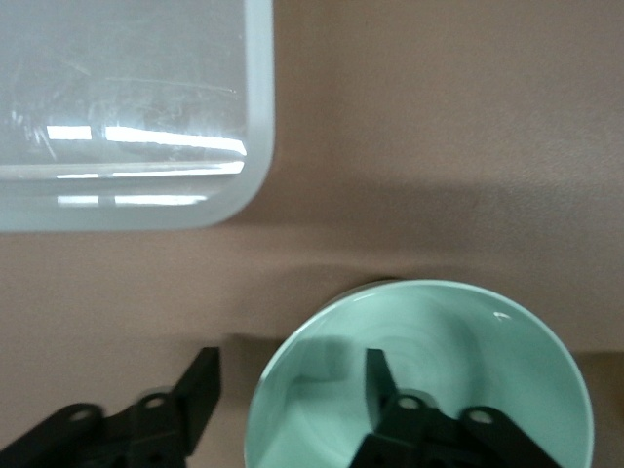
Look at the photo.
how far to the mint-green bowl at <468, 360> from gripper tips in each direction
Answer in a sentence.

The mint-green bowl at <468, 360> is 3.1 in to the right, 0.3 in up and 0.2 in forward.

